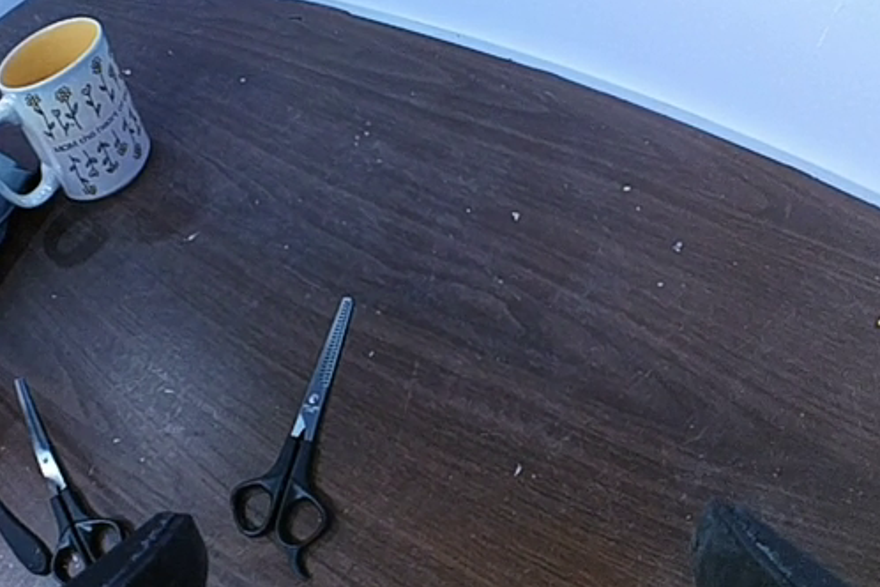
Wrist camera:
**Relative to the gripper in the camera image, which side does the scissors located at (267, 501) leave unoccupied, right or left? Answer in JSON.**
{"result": "right"}

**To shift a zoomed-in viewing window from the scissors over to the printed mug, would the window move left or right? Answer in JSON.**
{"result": "left"}

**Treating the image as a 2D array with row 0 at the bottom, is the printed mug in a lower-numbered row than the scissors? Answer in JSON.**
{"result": "no"}

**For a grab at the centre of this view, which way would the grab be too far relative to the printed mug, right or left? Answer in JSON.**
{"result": "right"}

